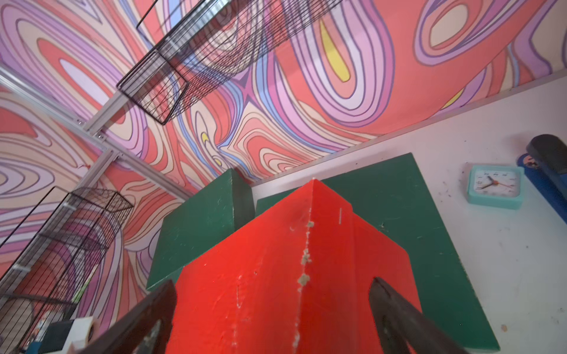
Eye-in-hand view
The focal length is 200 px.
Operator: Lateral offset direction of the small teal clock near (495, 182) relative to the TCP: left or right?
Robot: Right
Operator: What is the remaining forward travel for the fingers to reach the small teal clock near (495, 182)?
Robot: 9.3 in
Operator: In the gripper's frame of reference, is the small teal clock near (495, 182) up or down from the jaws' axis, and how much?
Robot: Down 2.7 in
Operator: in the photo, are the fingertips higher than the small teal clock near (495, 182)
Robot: No
